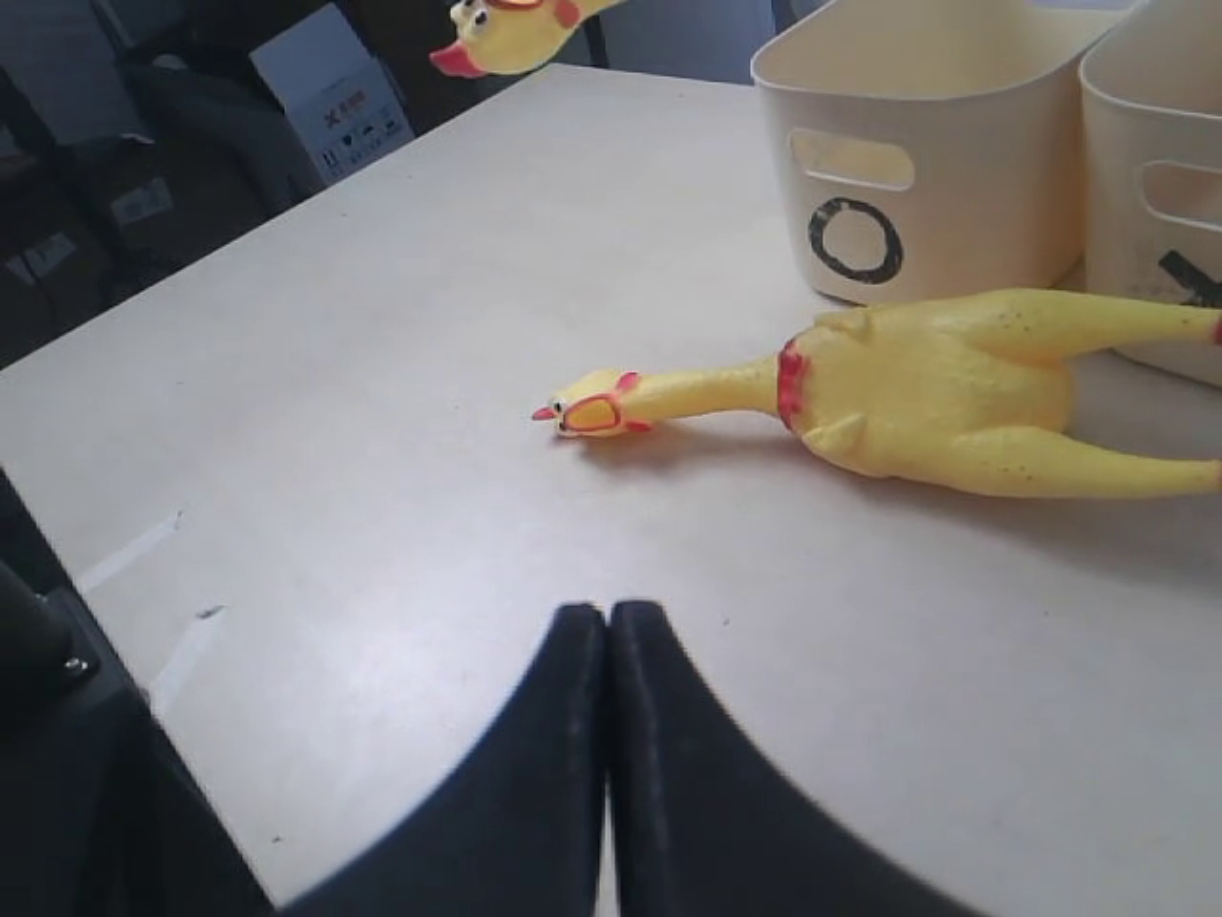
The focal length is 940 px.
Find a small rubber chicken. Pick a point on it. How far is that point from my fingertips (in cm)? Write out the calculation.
Where the fingertips would meet: pixel (603, 669), depth ≈ 12.0 cm
Small rubber chicken: pixel (948, 392), depth ≈ 42.2 cm
Ahead = object depth - fingertip depth = 42.2 - 12.0 = 30.2 cm
Right of the fingertips ≈ 15.2 cm
Down from the fingertips ≈ -4.4 cm
Straight-line distance = sqrt(ahead^2 + right^2 + down^2) = sqrt(30.2^2 + 15.2^2 + (-4.4)^2) = 34.1 cm
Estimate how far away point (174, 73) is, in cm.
195.3
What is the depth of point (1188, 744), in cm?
33.3
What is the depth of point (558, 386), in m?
0.606
